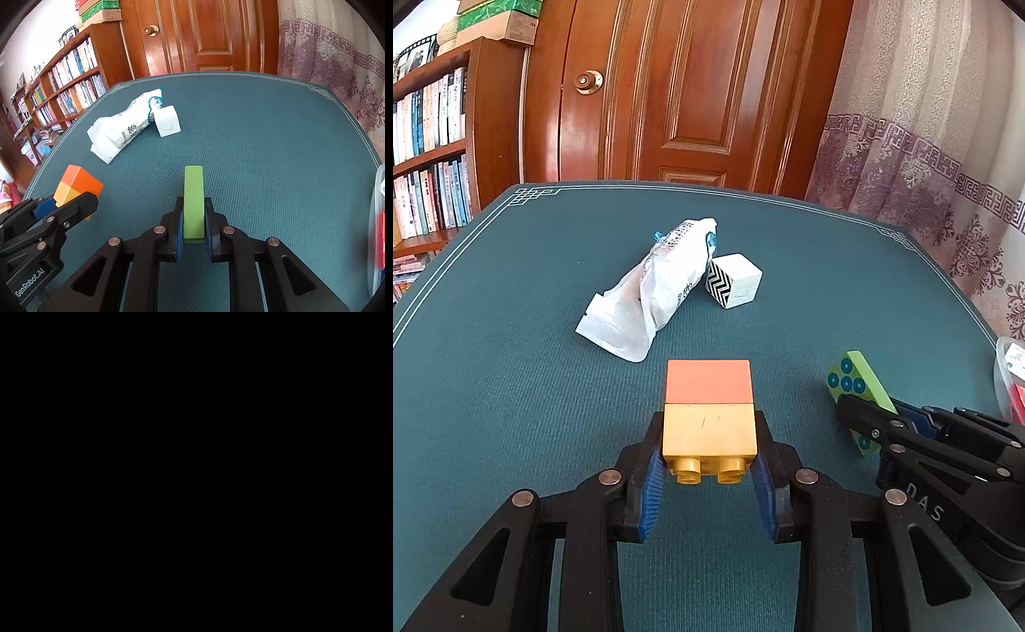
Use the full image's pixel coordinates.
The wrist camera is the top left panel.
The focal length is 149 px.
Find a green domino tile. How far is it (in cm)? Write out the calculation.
Pixel: (193, 199)
Edges: (183, 204), (204, 204)
Apparent span = 204 - 183 = 21 px
Real span ~ 1.5 cm
Distance from the camera = focal length * real span / apparent span = 149 * 1.5 / 21 = 10.6 cm
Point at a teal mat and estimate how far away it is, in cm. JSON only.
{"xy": [265, 149], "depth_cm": 16.8}
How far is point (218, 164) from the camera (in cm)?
16.3
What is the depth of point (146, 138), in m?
0.211
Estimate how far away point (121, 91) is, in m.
0.390
